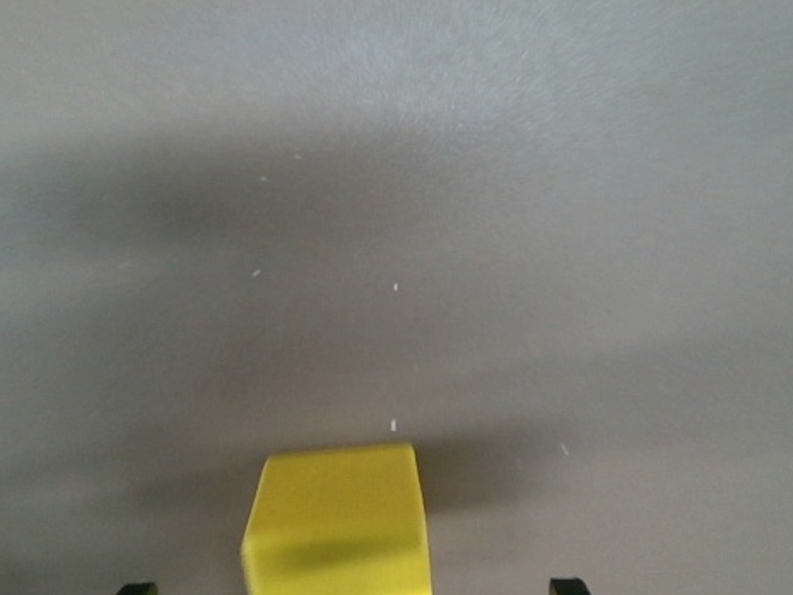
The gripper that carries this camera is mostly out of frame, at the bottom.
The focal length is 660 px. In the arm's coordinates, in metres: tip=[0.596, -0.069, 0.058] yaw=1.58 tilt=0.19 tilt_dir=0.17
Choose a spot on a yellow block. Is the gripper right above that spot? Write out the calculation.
Yellow block: at (335, 546)
Where the gripper would land: (357, 546)
Gap right in the image ≈ -0.006 m
Gap up in the image ≈ 0.000 m
Image right, in the arm's axes = (cos(yaw), sin(yaw)) = (cos(1.58), sin(1.58)) = (-0.009, 1.000)
Image up, in the arm's axes = (-sin(yaw), cos(yaw)) = (-1.000, -0.009)
Move = gap right × image right + gap up × image up = -0.006 × (-0.009, 1.000) + 0.000 × (-1.000, -0.009) = (0.000, -0.006) m
Goal = tip + move = (0.596, -0.069) + (0.000, -0.006) = (0.596, -0.075) m
Length of the move = √(0.000² + (-0.006)²) = 0.006 m
Lined up (within 0.02 m)? 0.006 < 0.02, so yes
